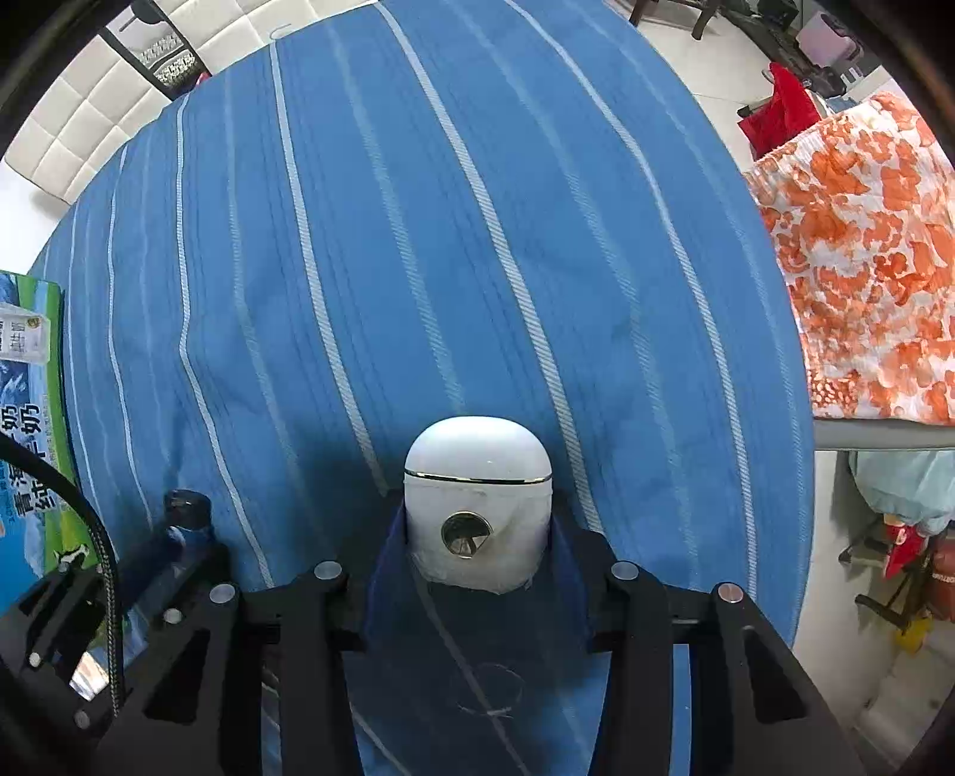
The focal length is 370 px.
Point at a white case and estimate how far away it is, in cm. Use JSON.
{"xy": [478, 502], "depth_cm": 9.6}
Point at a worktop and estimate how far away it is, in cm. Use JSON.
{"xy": [478, 239], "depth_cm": 11.5}
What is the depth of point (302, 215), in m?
0.12
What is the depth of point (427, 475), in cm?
9.8
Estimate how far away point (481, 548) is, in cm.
9.6
